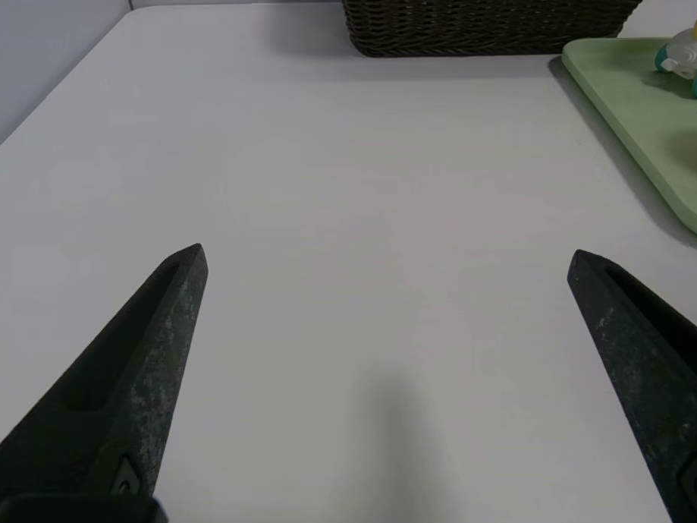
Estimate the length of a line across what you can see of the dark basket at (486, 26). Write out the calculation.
True span ≈ 23.7 cm
Opposite edges: (347, 28), (621, 28)
Apparent span = 621 − 347 = 274 px
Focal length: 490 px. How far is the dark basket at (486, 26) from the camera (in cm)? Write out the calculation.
Distance from the camera = focal length × true span ÷ apparent span = 490 × 23.7 ÷ 274 = 42.4 cm
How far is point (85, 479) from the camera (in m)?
0.06
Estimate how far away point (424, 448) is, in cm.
17.8
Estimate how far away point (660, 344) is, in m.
0.09
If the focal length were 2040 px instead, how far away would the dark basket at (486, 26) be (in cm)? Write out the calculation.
Distance from the camera = focal length × true span ÷ apparent span = 2040 × 23.7 ÷ 274 = 176.5 cm
